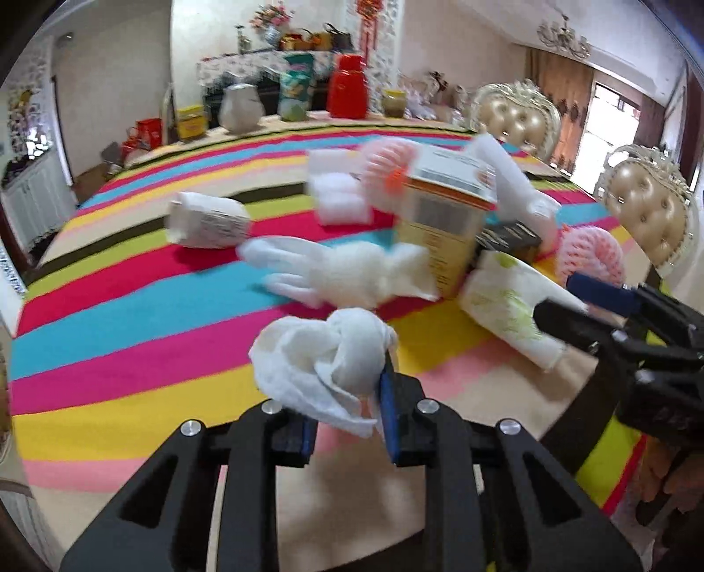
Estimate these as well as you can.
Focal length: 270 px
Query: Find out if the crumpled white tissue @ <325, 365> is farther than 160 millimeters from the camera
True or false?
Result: false
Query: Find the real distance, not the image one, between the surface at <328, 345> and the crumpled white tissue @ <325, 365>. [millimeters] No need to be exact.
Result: ~7 millimeters
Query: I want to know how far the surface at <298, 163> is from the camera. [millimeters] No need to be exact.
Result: ~413 millimeters
